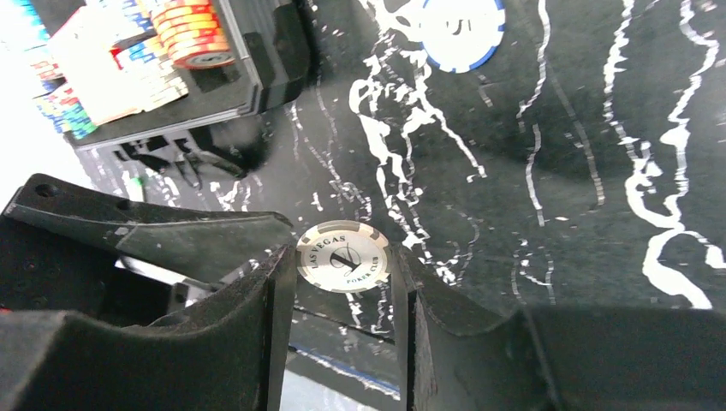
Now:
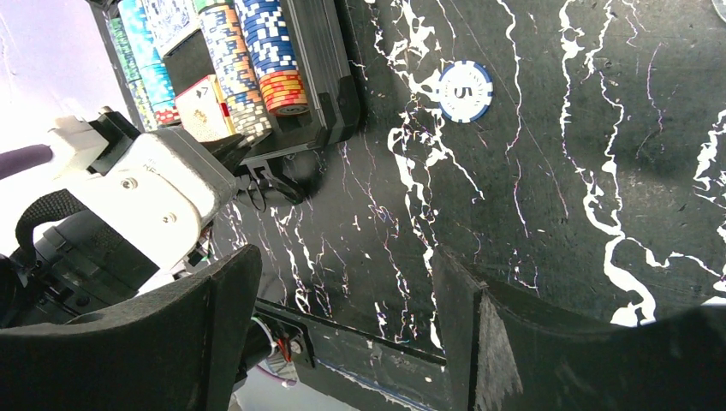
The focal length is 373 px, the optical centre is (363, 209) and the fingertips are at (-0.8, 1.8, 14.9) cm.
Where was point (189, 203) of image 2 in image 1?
out of view
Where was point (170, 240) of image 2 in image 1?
out of view
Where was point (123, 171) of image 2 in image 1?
out of view
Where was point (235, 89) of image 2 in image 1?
[125, 32]
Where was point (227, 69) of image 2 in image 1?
[104, 0]
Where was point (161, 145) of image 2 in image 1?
out of view
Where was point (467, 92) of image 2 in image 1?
[465, 25]
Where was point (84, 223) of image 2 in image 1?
out of view
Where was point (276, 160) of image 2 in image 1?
[202, 129]
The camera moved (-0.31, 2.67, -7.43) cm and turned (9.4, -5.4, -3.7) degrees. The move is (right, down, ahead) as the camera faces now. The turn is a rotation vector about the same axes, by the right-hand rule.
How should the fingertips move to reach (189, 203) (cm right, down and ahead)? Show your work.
Match in image 1: out of view, so can't triangulate
Depth by eye ≈ 15.0 cm
Right of the camera = (x − centre x) × depth / focal length = (189 − 363) × 15.0 / 373 = -7.0 cm
Down from the camera = (y − centre y) × depth / focal length = (203 − 209) × 15.0 / 373 = -0.2 cm
Offset = (right, down, depth) − fingertips = (-7.0, -0.2, 15.0) − (-0.8, 1.8, 14.9) = (-6.2, -2.0, 0.1) cm
Between the fingers? no
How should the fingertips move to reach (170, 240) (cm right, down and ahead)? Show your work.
Match in image 1: out of view, so can't triangulate
Depth by eye ≈ 15.4 cm
Right of the camera = (x − centre x) × depth / focal length = (170 − 363) × 15.4 / 373 = -8.0 cm
Down from the camera = (y − centre y) × depth / focal length = (240 − 209) × 15.4 / 373 = 1.3 cm
Offset = (right, down, depth) − fingertips = (-8.0, 1.3, 15.4) − (-0.8, 1.8, 14.9) = (-7.2, -0.5, 0.5) cm
Between the fingers? no
